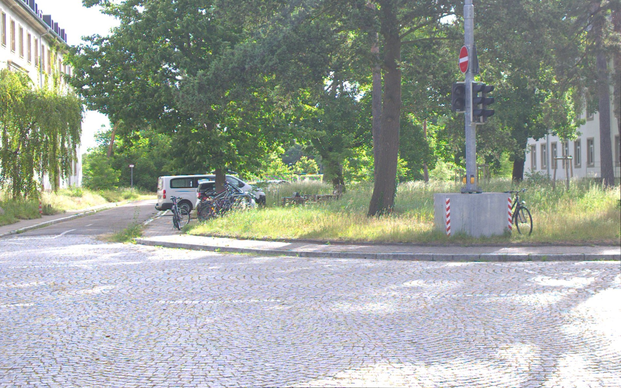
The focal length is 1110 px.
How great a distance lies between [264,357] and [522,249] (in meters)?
13.5

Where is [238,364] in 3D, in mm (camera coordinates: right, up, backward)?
(-591, -1462, -9351)

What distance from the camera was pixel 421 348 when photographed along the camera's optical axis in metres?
10.1

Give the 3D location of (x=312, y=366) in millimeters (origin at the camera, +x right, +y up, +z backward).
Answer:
(35, -1425, -9023)

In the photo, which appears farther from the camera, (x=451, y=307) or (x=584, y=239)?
(x=584, y=239)

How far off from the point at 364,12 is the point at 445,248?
678cm

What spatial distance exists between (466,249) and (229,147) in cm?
2110

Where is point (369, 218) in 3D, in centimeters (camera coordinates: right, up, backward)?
(172, -80, -3125)

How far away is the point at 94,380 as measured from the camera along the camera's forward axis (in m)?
8.55

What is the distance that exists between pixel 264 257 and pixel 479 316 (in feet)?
34.9

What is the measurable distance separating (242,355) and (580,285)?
708 cm

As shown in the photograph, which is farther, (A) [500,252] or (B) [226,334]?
(A) [500,252]

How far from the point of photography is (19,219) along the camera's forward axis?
138ft

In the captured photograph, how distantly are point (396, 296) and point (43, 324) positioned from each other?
4.55 metres

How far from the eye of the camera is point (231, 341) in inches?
410

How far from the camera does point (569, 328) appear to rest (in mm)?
11230

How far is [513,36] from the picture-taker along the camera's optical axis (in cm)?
3191

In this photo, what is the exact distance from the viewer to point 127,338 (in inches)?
420

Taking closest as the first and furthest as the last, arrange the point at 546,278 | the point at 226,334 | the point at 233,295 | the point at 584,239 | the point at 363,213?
the point at 226,334 → the point at 233,295 → the point at 546,278 → the point at 584,239 → the point at 363,213

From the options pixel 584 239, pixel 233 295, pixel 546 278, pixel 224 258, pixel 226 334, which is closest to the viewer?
pixel 226 334

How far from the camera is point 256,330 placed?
1113 cm

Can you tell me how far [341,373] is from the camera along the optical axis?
8652 millimetres

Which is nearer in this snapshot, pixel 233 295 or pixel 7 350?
pixel 7 350
